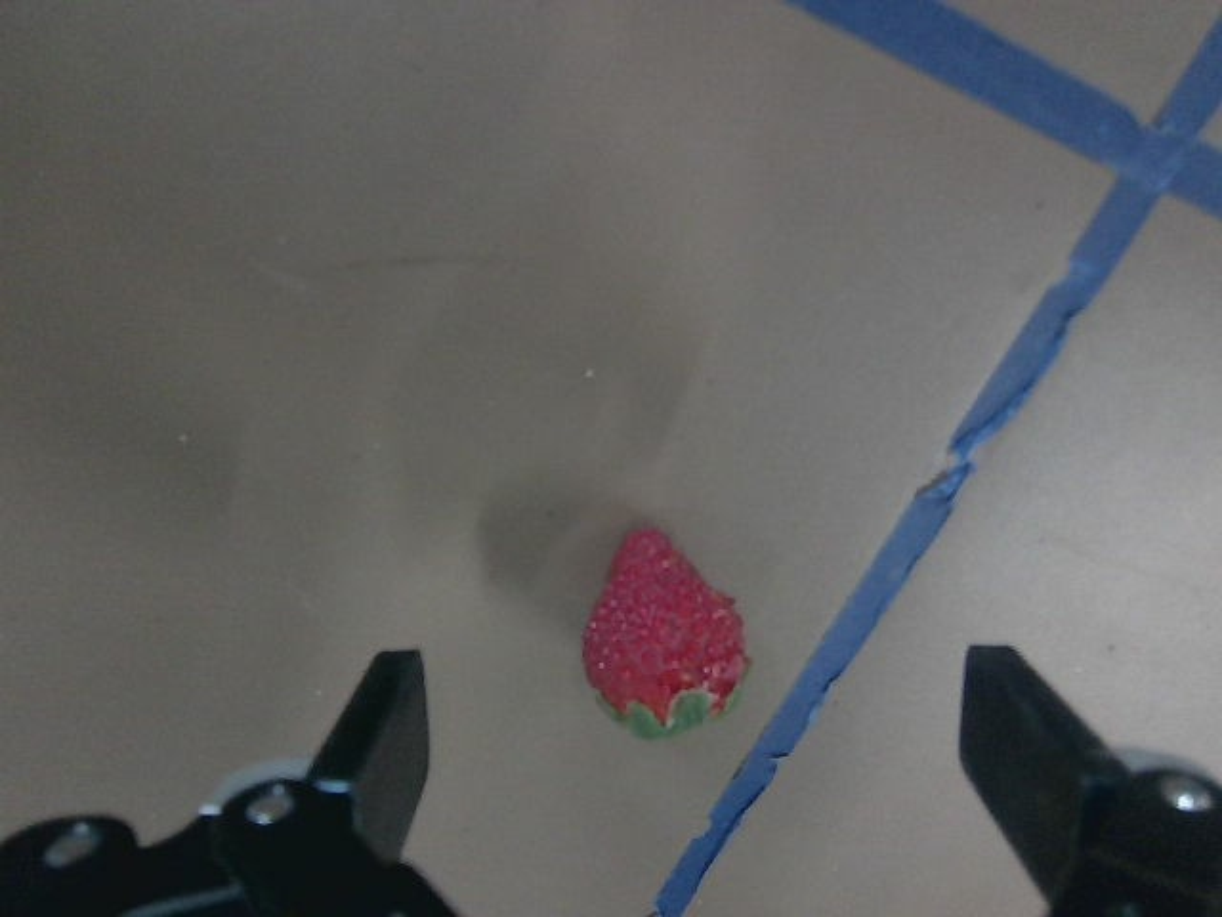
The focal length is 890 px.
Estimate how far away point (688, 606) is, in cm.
16.3
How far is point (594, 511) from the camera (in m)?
0.171
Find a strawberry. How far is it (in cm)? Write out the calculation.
Pixel: (663, 658)
Edge pixels: (604, 592), (726, 707)
Size in pixels = sqrt((726 - 604)^2 + (707 - 592)^2) = 168 px
Real size ≈ 3.0 cm
Depth = focal length * real size / size in pixels = 890 * 3.0 / 168 = 15.9 cm
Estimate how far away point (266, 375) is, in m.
0.149
